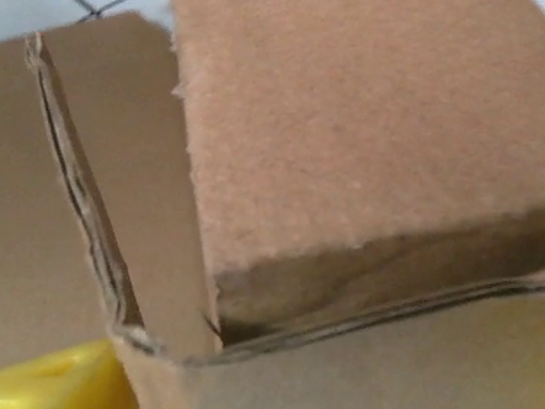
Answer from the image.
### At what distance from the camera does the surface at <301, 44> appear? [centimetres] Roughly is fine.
6 cm.

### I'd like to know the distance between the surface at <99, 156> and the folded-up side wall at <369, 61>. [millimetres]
260 mm.

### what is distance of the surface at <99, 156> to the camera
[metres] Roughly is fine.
0.30 m.

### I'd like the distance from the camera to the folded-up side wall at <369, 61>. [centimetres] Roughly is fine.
6 cm.

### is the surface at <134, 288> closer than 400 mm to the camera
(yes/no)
Yes.

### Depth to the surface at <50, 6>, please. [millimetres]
417 mm.

